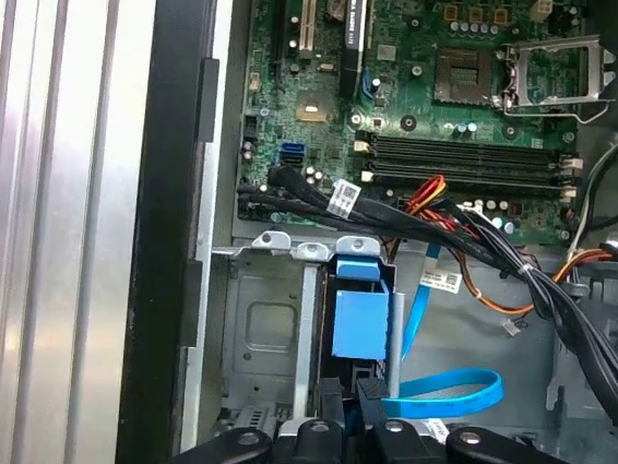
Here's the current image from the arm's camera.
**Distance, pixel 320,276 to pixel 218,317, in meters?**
Around 0.149 m.

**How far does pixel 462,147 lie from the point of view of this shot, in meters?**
Estimated at 0.308 m.

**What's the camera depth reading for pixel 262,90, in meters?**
Maybe 0.318 m.

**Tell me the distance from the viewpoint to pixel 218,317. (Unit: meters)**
It's roughly 0.305 m from the lens.

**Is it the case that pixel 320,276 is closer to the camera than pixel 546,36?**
Yep.

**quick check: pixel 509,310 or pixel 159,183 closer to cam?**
Pixel 159,183 is nearer.

